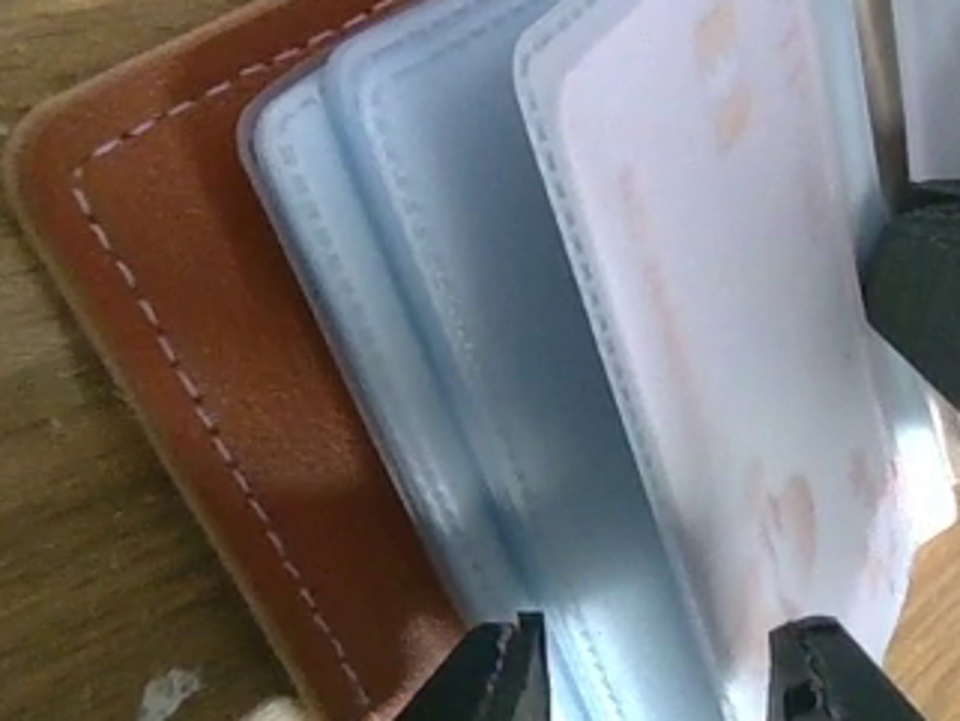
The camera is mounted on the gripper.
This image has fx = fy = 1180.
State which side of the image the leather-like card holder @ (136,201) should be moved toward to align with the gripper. Right.
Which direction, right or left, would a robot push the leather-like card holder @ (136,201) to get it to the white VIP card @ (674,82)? Right.
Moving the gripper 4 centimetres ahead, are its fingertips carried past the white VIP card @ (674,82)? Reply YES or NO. YES.
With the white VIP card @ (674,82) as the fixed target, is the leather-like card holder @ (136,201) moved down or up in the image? Up.
